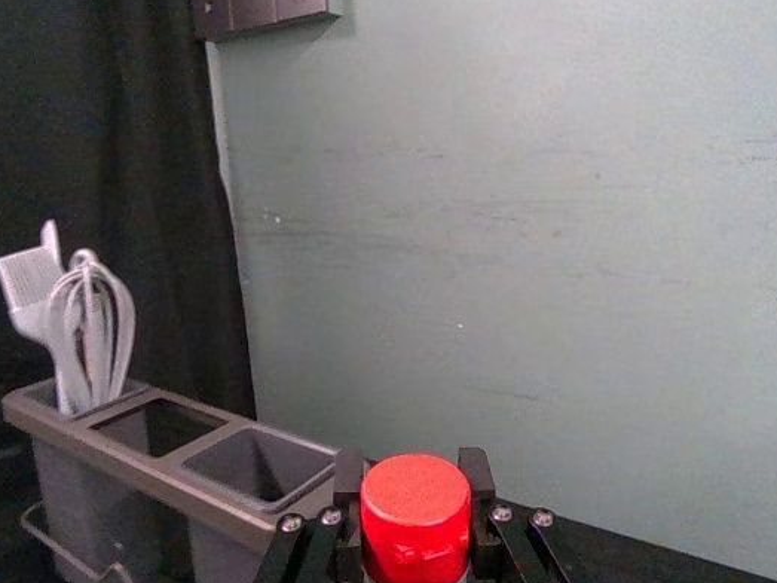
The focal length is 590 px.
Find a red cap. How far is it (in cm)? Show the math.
Pixel: (416, 495)
Opposite edges: (361, 522), (468, 522)
Span in pixels = 468 - 361 = 107 px
Real span ≈ 2.4 cm
Depth = focal length × real span / span in pixels = 590 × 2.4 / 107 = 13.2 cm
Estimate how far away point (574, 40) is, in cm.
66.2
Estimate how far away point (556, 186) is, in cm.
70.6
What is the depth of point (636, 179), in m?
0.657
